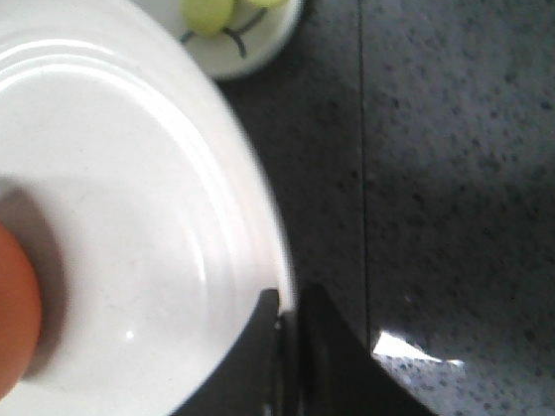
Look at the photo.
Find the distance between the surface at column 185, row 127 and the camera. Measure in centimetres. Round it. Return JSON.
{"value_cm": 14}
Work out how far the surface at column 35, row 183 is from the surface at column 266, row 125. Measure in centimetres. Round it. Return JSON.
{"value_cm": 8}
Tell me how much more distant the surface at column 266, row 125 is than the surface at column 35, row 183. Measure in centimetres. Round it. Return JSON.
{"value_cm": 3}
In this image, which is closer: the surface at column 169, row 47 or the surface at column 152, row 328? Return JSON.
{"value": "surface at column 169, row 47"}
